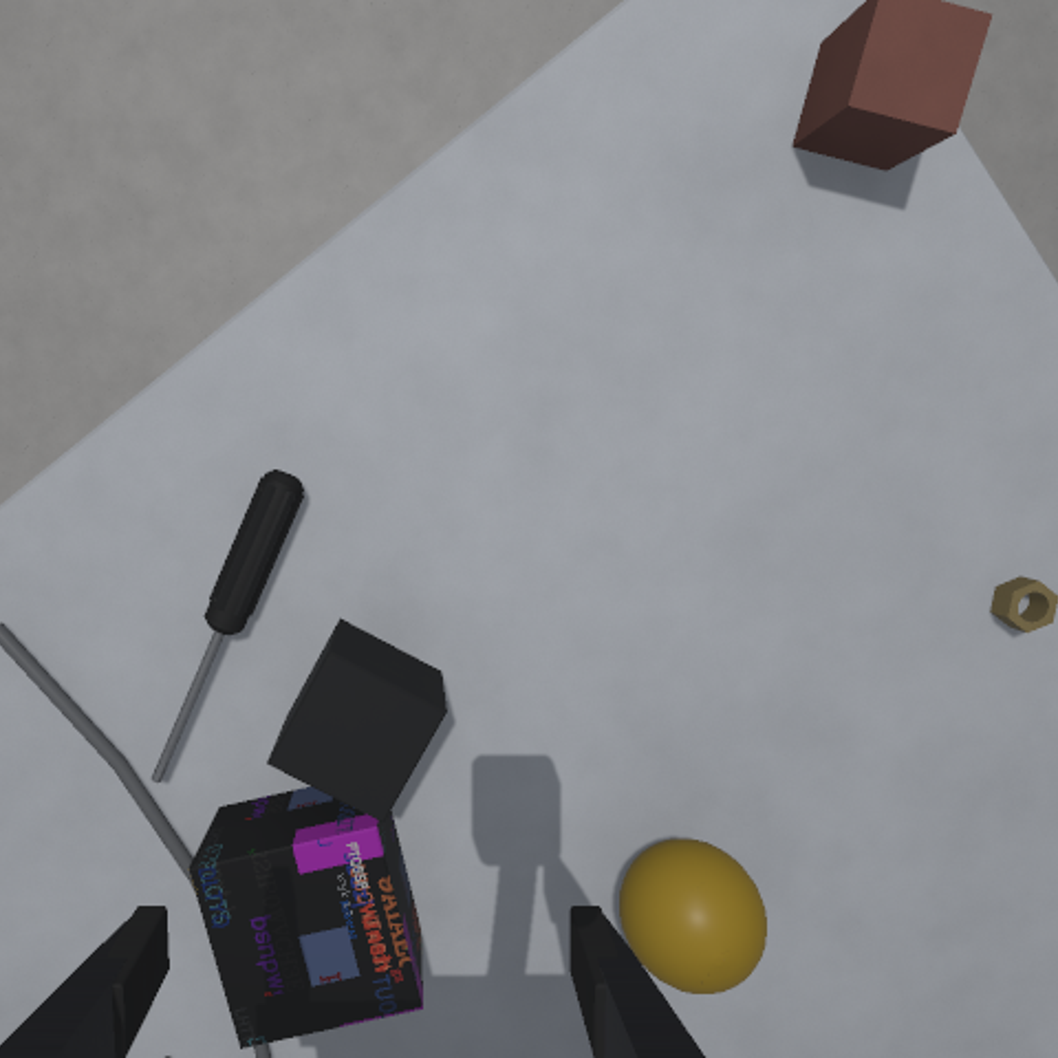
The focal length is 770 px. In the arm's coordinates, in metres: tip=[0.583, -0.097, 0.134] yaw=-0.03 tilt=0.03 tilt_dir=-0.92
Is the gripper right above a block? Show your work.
Block: pixel (360, 721)
Where the gripper would land: (384, 744)
Gap right in the image ≈ -0.009 m
Gap up in the image ≈ 0.009 m
Image right, in the arm's axes = (cos(yaw), sin(yaw)) = (cos(-0.03), sin(-0.03)) = (1.000, -0.030)
Image up, in the arm's axes = (-sin(yaw), cos(yaw)) = (0.030, 1.000)
Move = gap right × image right + gap up × image up = -0.009 × (1.000, -0.030) + 0.009 × (0.030, 1.000) = (-0.009, 0.009) m
Goal = tip + move = (0.583, -0.097) + (-0.009, 0.009) = (0.574, -0.088) m
Length of the move = √((-0.009)² + 0.009²) = 0.013 m
Lined up (within 0.02 m)? 0.013 < 0.02, so yes
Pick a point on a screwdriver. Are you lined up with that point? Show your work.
Screwdriver: pixel (241, 580)
Where the gripper would land: (384, 744)
Gap right in the image ≈ -0.057 m
Gap up in the image ≈ 0.054 m
Image right, in the arm's axes = (cos(yaw), sin(yaw)) = (cos(-0.03), sin(-0.03)) = (1.000, -0.030)
Image up, in the arm's axes = (-sin(yaw), cos(yaw)) = (0.030, 1.000)
Move = gap right × image right + gap up × image up = -0.057 × (1.000, -0.030) + 0.054 × (0.030, 1.000) = (-0.055, 0.056) m
Goal = tip + move = (0.583, -0.097) + (-0.055, 0.056) = (0.528, -0.041) m
Length of the move = √((-0.055)² + 0.056²) = 0.078 m
Lined up (within 0.02 m)? 0.078 ≥ 0.02, so no
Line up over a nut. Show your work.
Nut: pixel (1034, 609)
Where the gripper would land: (384, 744)
Gap right in the image ≈ 0.272 m
Gap up in the image ≈ 0.036 m
Image right, in the arm's axes = (cos(yaw), sin(yaw)) = (cos(-0.03), sin(-0.03)) = (1.000, -0.030)
Image up, in the arm's axes = (-sin(yaw), cos(yaw)) = (0.030, 1.000)
Move = gap right × image right + gap up × image up = 0.272 × (1.000, -0.030) + 0.036 × (0.030, 1.000) = (0.273, 0.028) m
Goal = tip + move = (0.583, -0.097) + (0.273, 0.028) = (0.856, -0.069) m
Length of the move = √(0.273² + 0.028²) = 0.274 m
Lined up already (within 0.02 m)? 0.274 ≥ 0.02, so no
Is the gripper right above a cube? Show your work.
Cube: pixel (891, 80)
Where the gripper would land: (384, 744)
Gap right in the image ≈ 0.175 m
Gap up in the image ≈ 0.229 m
Image right, in the arm's axes = (cos(yaw), sin(yaw)) = (cos(-0.03), sin(-0.03)) = (1.000, -0.030)
Image up, in the arm's axes = (-sin(yaw), cos(yaw)) = (0.030, 1.000)
Move = gap right × image right + gap up × image up = 0.175 × (1.000, -0.030) + 0.229 × (0.030, 1.000) = (0.182, 0.224) m
Goal = tip + move = (0.583, -0.097) + (0.182, 0.224) = (0.765, 0.127) m
Length of the move = √(0.182² + 0.224²) = 0.289 m
Lined up (within 0.02 m)? 0.289 ≥ 0.02, so no
